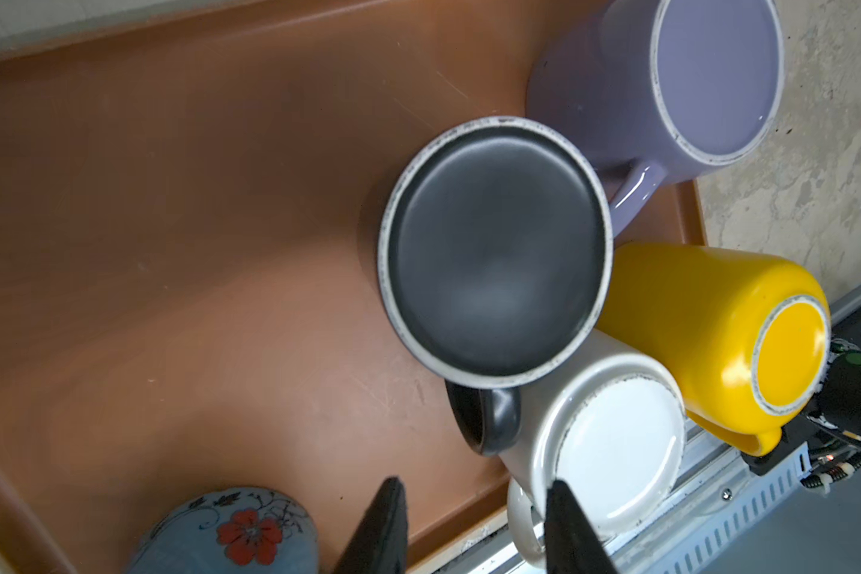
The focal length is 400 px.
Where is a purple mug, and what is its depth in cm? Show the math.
Pixel: (714, 57)
Edge pixels: (611, 2), (729, 164)
Size in pixels = sqrt((729 - 611)^2 + (164 - 2)^2) = 200 px
Actual size ≈ 8.0 cm
Distance from the camera = focal length * actual size / size in pixels = 400 * 8.0 / 200 = 16.0 cm
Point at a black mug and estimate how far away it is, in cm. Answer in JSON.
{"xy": [497, 251], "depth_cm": 12.9}
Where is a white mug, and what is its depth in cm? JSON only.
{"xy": [621, 450], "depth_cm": 17.2}
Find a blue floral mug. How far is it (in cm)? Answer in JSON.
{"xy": [216, 563], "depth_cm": 15.6}
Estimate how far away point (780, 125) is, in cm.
30.1
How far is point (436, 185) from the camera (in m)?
0.118
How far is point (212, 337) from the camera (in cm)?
18.5
